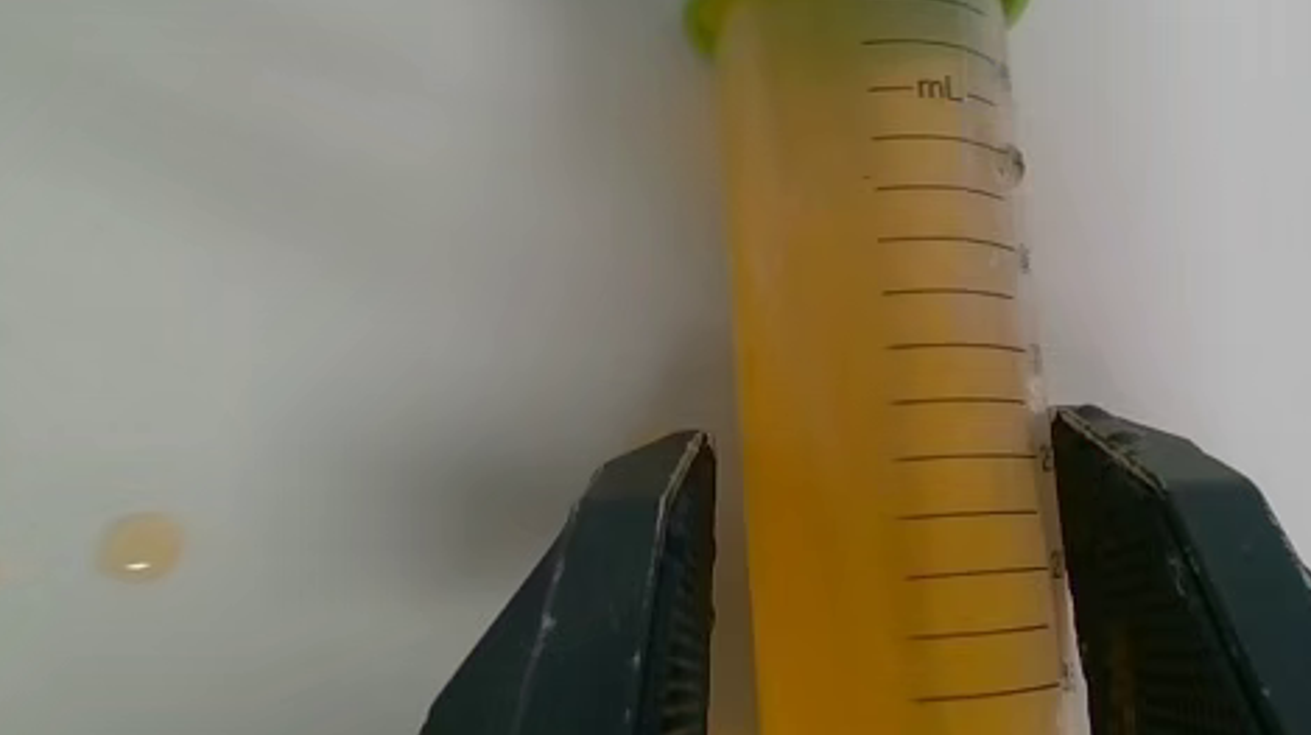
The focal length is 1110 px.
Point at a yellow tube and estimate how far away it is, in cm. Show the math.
Position in the image: (909, 596)
Endpoints: (746, 492), (1047, 471)
Size in the image = √((1047 − 746)² + (492 − 471)²) = 302 px
Actual size ≈ 2.6 cm
Distance from the camera = focal length × actual size / size in the image = 1110 × 2.6 / 302 = 9.6 cm
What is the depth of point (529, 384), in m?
0.119
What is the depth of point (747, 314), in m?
0.101
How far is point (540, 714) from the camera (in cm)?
6.3
